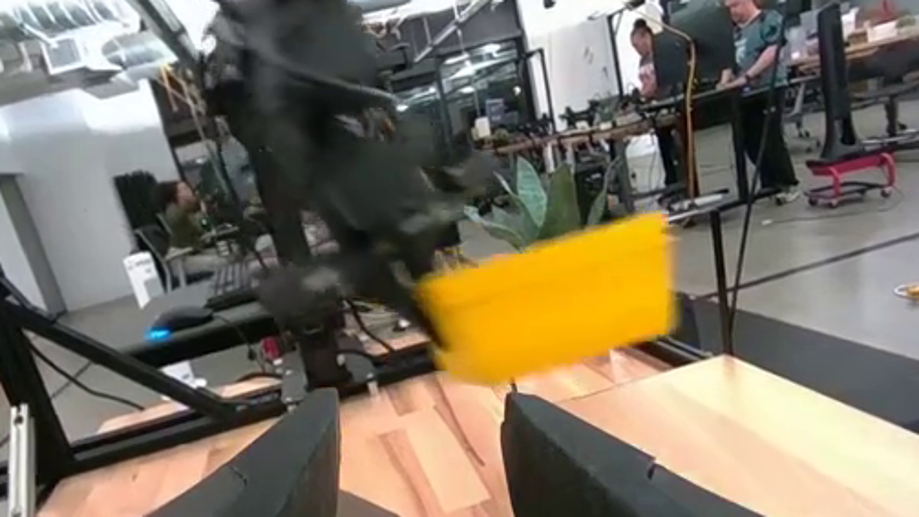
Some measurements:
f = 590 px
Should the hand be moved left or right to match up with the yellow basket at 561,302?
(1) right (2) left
1
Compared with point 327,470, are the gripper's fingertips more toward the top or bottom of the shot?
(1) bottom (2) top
2
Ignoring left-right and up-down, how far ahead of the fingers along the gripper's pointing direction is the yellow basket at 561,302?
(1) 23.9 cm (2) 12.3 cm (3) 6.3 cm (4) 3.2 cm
1
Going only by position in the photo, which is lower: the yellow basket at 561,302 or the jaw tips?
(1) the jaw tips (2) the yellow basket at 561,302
1
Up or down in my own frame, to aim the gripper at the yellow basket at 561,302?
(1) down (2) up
1
